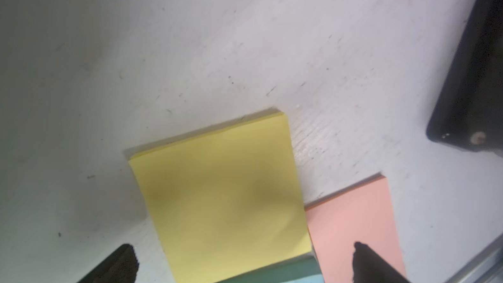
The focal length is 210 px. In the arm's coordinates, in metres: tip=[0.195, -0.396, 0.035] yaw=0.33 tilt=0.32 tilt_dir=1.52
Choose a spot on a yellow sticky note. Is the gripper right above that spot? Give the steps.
Yellow sticky note: at (219, 182)
Going straight down, the gripper lands at: (243, 223)
Error right in the image ≈ -0.012 m
Error up in the image ≈ 0.024 m
Image right, in the arm's axes = (cos(yaw), sin(yaw)) = (cos(0.33), sin(0.33)) = (0.946, 0.324)
Image up, in the arm's axes = (-sin(yaw), cos(yaw)) = (-0.324, 0.946)
Move = error right * image right + error up * image up = -0.012 * (0.946, 0.324) + 0.024 * (-0.324, 0.946) = (-0.019, 0.019) m
New position = tip + move = (0.195, -0.396) + (-0.019, 0.019) = (0.176, -0.377) m
Length of the move = sqrt((-0.019)^2 + 0.019^2) = 0.027 m
Lined up (within 0.02 m)? 0.027 >= 0.02, so no
